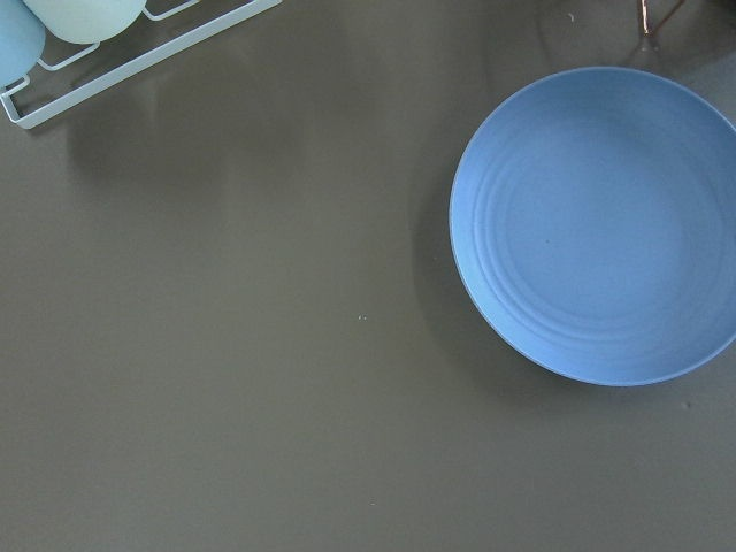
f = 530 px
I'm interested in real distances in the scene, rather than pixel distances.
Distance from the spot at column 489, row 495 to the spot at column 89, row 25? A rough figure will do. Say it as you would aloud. forty centimetres
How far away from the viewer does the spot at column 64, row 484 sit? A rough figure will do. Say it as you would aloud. thirty-eight centimetres
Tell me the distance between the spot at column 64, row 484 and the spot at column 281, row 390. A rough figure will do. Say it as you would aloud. seventeen centimetres
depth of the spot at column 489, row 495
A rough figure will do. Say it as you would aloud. thirty-eight centimetres
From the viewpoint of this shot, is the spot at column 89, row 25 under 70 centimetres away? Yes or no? yes
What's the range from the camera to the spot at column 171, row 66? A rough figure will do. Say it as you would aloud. forty-one centimetres
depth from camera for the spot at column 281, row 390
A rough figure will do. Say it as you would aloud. thirty-nine centimetres
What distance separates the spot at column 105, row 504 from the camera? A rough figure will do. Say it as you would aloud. thirty-eight centimetres
